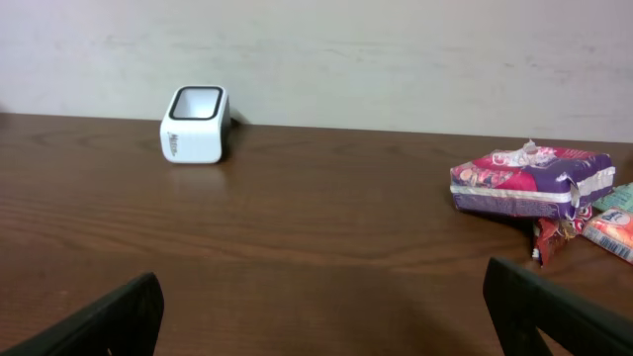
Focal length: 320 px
What direction, left or right, puts the gripper in line with the mint-green packet at (618,199)? Right
